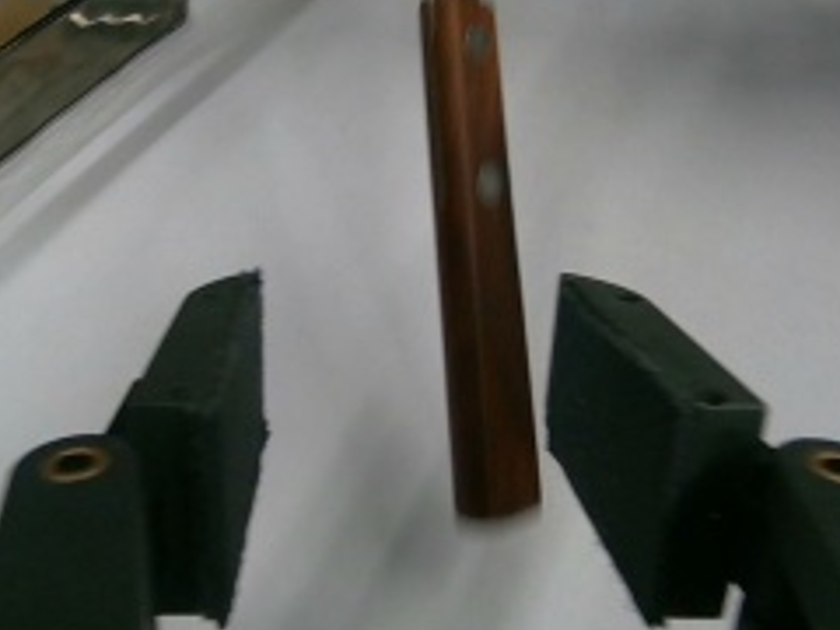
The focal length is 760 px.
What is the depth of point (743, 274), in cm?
21.1
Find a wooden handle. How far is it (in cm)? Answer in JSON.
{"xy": [488, 400], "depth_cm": 10.6}
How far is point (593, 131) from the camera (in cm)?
24.5
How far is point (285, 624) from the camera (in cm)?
14.5
